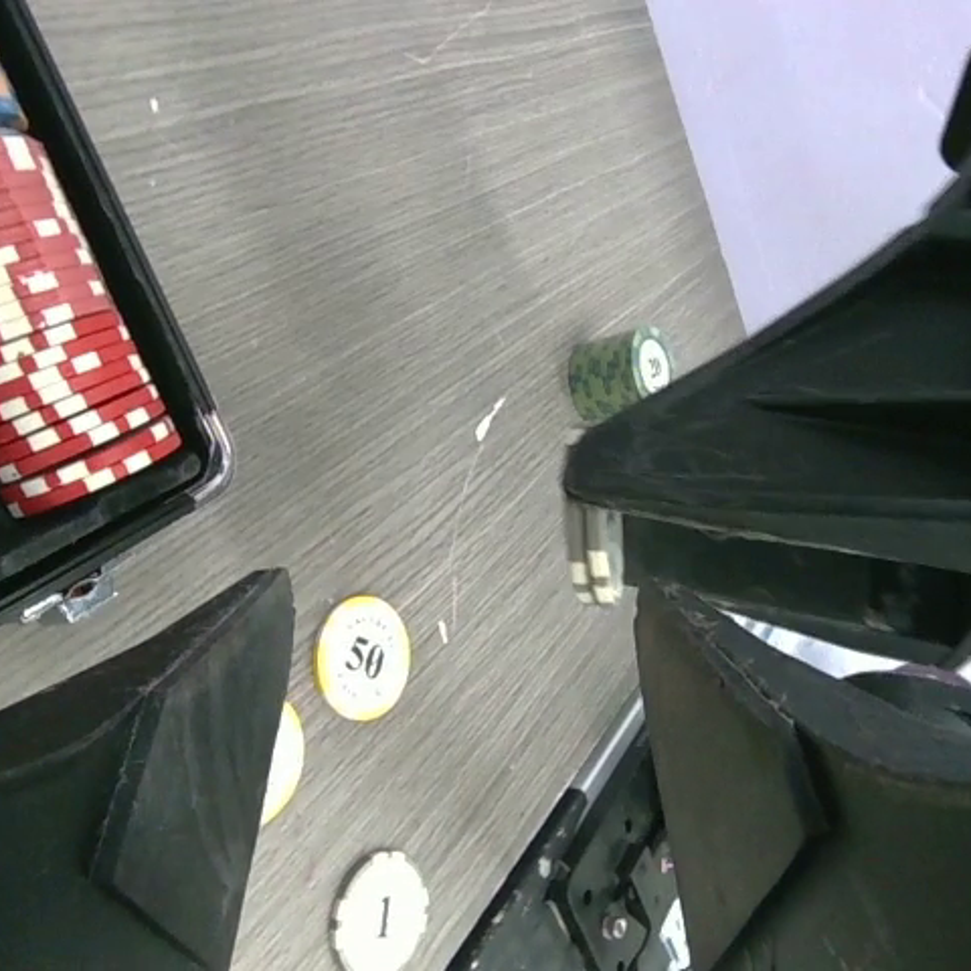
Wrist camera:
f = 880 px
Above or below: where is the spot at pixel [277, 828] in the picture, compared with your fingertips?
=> The spot at pixel [277, 828] appears below the fingertips in the picture.
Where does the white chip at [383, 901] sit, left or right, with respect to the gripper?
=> I'd say left.
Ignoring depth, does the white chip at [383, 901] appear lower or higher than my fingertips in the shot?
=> In the shot, the white chip at [383, 901] appears lower than the fingertips.
